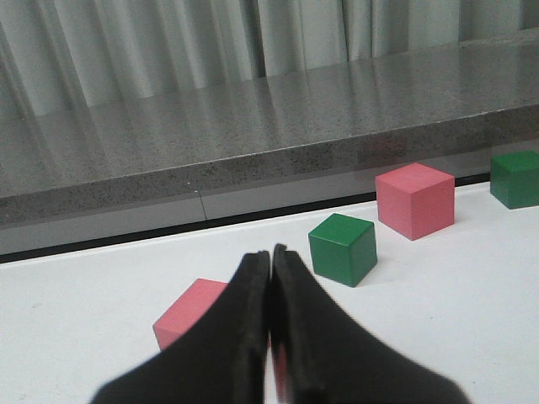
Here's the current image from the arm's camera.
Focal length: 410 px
Distance, please: fingertips to the pink cube at [414, 193]. Tell me briefly.

Something like 35.6 centimeters.

